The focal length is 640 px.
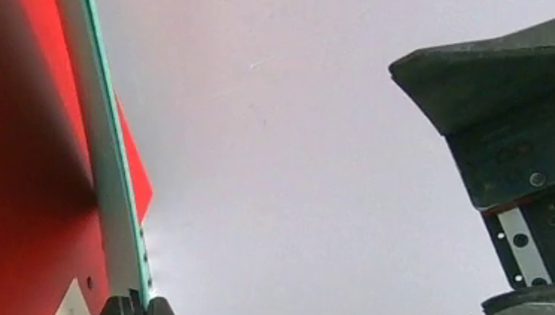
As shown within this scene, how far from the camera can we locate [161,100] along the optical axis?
2.090 feet

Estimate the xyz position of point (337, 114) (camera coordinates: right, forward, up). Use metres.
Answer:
(0.054, 0.643, 0.040)

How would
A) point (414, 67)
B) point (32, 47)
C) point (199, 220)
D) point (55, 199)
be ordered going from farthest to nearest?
point (199, 220) > point (32, 47) > point (55, 199) > point (414, 67)

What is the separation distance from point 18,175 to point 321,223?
40.4 cm

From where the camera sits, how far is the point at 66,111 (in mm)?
414

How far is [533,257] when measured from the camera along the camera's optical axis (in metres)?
0.287

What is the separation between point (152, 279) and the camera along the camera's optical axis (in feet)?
2.293

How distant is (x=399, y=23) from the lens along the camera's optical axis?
24.29 inches

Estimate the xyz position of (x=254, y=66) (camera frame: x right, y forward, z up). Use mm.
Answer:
(-25, 628, 85)

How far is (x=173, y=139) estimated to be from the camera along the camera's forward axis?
2.131 ft

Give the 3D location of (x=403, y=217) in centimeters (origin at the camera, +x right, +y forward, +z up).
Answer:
(12.2, 67.6, -6.1)

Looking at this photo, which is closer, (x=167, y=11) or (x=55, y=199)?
(x=55, y=199)

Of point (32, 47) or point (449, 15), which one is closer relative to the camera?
point (32, 47)

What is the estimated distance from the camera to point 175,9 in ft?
1.998

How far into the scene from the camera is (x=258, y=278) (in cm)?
69.9

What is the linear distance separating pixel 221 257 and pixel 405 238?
0.189m

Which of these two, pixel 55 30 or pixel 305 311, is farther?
pixel 305 311

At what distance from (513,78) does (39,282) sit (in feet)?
0.777

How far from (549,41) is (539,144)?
0.047m

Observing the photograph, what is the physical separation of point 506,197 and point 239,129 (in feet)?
1.253

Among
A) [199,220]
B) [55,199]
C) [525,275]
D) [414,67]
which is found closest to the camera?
[414,67]

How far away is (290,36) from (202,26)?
3.23 inches

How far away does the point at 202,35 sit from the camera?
61.7 centimetres
